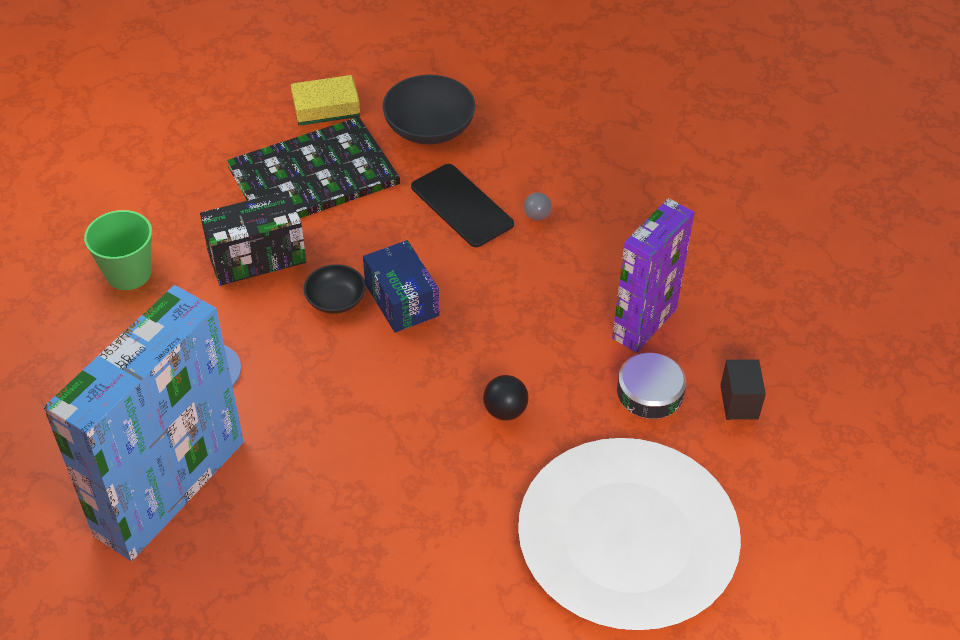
Depth reading at the ball at (537,206)? A rough figure will do.
Around 6 ft.
Which is the more faraway one, the block at (742,389) or the sponge at (325,100)?
The sponge is more distant.
what depth is pixel (192,454) at
A rough figure will do.
Roughly 5 ft from the viewpoint.
What is the distance between the camera and pixel (381,162)? A rough figure will do.
It's roughly 7 ft from the lens.
Report the depth value at pixel (828,473). A rough figure will do.
The depth is 6 ft.
Guess how far pixel (410,393) is from the lens. A rough figure will do.
Somewhere near 6 ft.
